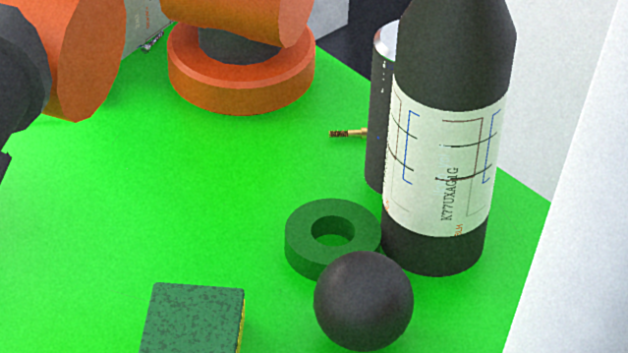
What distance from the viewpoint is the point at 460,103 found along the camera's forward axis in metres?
0.85

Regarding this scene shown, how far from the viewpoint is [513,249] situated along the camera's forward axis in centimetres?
97.5

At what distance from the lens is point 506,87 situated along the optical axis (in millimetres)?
864

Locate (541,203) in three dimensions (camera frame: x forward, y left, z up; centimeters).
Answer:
(101.3, -17.1, -2.0)

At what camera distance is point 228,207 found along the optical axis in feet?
3.27

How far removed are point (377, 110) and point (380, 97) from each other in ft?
0.04

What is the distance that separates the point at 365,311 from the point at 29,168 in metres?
0.32

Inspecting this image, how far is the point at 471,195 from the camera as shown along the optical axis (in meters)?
0.91

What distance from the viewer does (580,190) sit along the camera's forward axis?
15.50 inches

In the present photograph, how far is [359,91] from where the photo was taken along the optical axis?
1.11 metres

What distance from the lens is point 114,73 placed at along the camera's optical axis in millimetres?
885

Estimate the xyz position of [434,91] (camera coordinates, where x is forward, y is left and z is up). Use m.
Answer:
(0.844, -0.076, 0.053)

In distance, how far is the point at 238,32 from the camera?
1048 millimetres

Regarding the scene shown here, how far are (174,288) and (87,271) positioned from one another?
83mm

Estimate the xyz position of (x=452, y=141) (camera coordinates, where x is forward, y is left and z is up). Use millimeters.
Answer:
(867, -90, 23)
